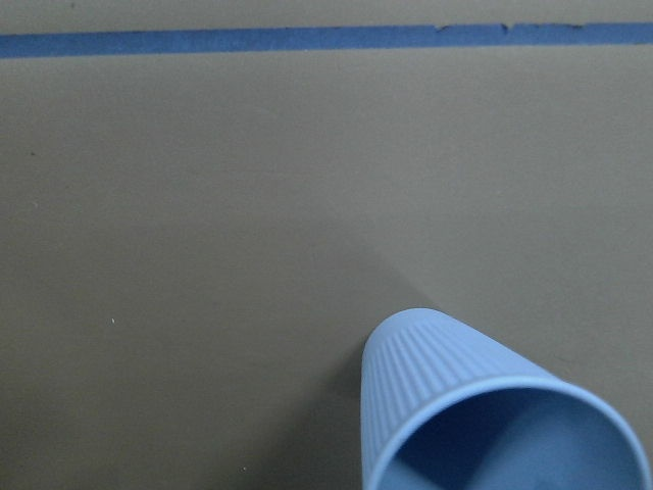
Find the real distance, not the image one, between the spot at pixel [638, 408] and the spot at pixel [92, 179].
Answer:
~11.8 in
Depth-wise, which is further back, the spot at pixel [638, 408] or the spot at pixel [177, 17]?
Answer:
The spot at pixel [638, 408]
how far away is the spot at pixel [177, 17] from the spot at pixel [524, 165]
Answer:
~6.9 in
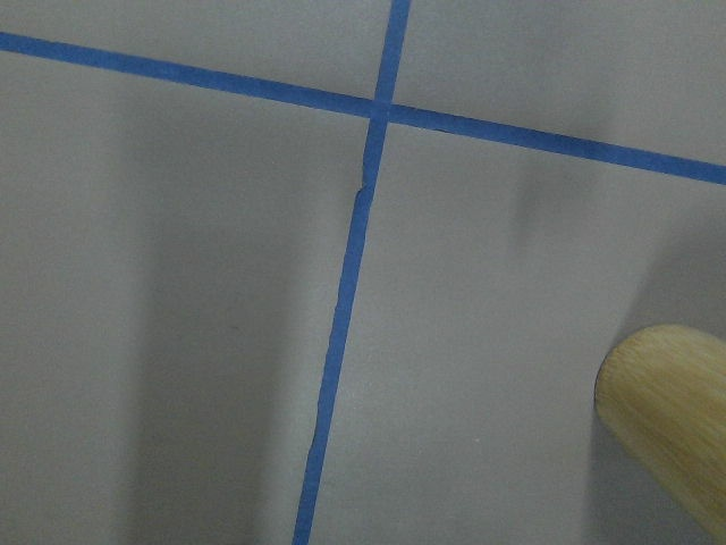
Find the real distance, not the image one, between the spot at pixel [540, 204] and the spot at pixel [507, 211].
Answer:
~0.7 in
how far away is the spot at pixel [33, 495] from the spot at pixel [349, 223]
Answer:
~10.6 in
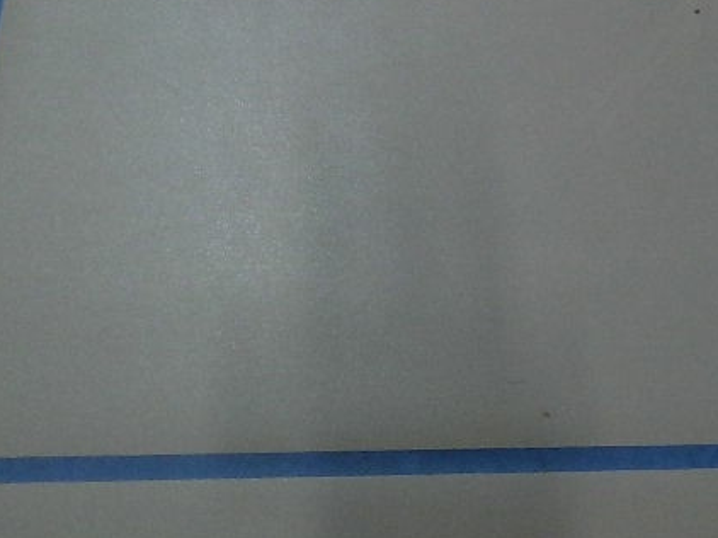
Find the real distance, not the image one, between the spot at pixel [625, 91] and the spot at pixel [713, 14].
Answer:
~3.0 in
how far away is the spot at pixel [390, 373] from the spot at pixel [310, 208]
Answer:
~3.4 in
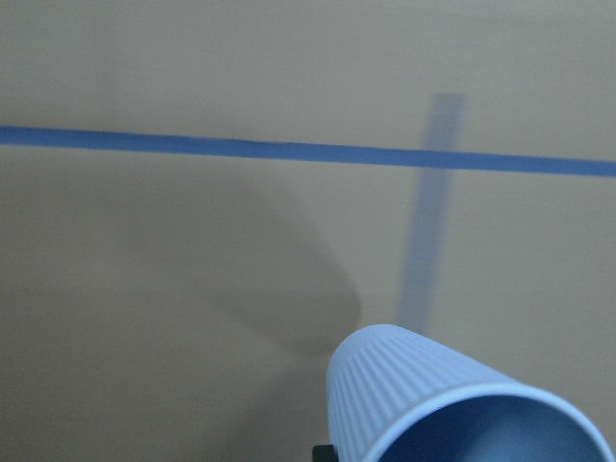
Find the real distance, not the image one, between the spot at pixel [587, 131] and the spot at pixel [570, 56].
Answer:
~1.9 in
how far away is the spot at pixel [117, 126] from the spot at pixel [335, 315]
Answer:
~6.4 in
